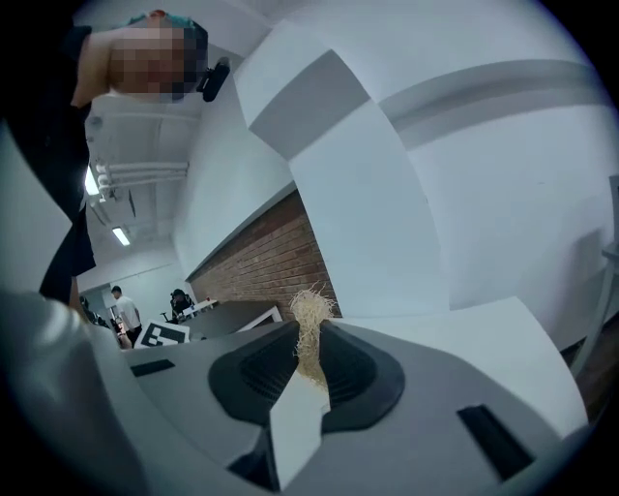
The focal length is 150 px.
Operator: The spot at (212, 263) is less than 4 m from camera, true?
Robot: yes
Operator: Answer this for the image: the spot at (182, 286) closer to the camera than the spot at (322, 335)?
Robot: no
Operator: Estimate the distance between the camera and the spot at (387, 258).
Robot: 0.425 m
Operator: What's farther from the viewpoint: the spot at (180, 242) or the spot at (296, 139)?
Robot: the spot at (180, 242)
